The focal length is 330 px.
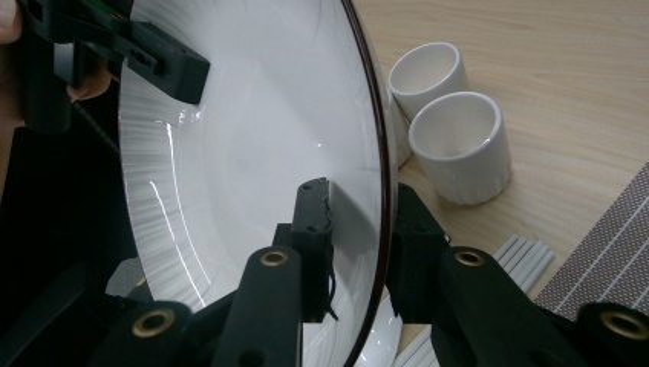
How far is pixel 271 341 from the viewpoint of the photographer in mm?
49

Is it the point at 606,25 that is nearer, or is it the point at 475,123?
the point at 475,123

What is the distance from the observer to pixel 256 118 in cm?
15.2

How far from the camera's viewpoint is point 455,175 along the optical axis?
0.23 metres

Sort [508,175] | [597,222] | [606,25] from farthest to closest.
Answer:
[606,25] > [508,175] > [597,222]

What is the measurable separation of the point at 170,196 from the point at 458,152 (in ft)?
0.75

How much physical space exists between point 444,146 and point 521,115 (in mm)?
77

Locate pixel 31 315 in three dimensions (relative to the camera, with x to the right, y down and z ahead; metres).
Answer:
(-0.388, 0.177, 0.438)

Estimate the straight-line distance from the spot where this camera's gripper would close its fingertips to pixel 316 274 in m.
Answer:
0.04

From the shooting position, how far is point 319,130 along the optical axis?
111 millimetres

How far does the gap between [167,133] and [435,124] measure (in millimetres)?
191

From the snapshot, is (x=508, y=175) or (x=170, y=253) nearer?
(x=170, y=253)

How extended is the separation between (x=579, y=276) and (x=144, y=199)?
10.67 inches

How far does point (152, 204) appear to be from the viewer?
198mm

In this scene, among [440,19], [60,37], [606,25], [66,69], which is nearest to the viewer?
[60,37]

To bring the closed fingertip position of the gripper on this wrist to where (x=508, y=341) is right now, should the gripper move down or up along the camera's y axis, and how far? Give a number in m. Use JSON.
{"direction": "down", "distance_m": 0.018}

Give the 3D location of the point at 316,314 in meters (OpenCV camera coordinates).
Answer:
(-0.002, 0.030, 0.077)

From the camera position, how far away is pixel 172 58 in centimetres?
15.2

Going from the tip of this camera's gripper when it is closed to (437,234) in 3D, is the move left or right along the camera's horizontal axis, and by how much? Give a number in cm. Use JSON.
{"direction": "right", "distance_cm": 1.7}

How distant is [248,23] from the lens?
121 millimetres

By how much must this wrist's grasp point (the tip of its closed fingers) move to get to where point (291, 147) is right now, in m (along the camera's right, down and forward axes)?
(-0.022, -0.021, 0.023)

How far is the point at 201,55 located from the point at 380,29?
0.38m

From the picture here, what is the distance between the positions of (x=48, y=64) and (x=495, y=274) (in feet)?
0.82

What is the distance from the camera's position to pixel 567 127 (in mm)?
259

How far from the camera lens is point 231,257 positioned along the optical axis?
186 millimetres

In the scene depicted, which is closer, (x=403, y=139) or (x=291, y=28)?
(x=291, y=28)

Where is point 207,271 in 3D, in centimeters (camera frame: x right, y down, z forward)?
(-6.8, 5.2, 19.3)
